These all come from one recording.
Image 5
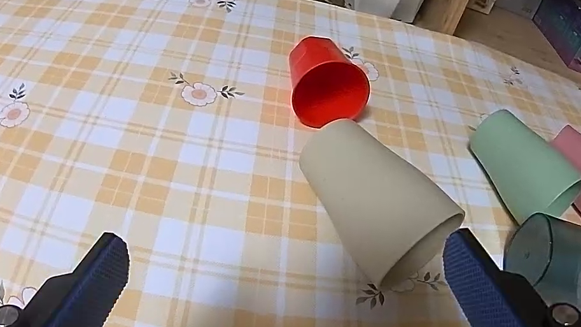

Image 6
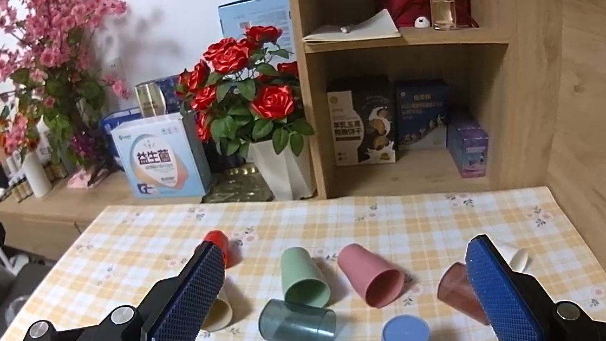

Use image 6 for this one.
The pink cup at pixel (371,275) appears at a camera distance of 18.0 inches.
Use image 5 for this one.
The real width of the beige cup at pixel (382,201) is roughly 2.4 inches.
